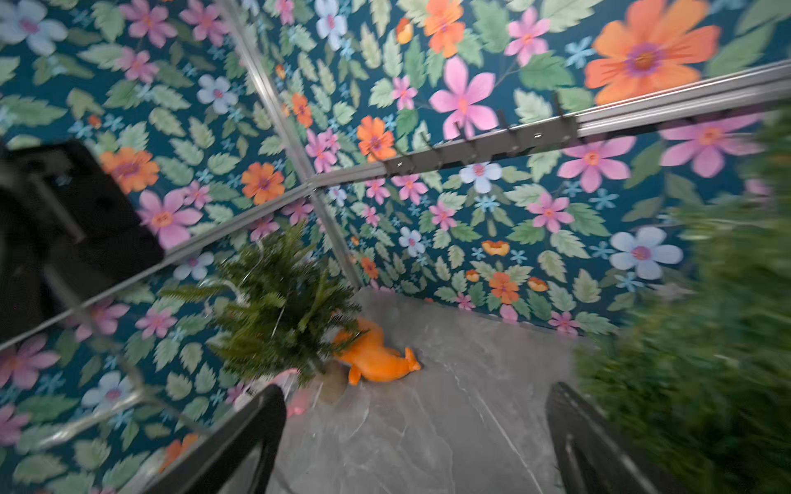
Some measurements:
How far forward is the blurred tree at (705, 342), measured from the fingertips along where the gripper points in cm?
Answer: 3.9 centimetres
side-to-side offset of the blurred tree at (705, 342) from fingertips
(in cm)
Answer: right by 14.4 centimetres
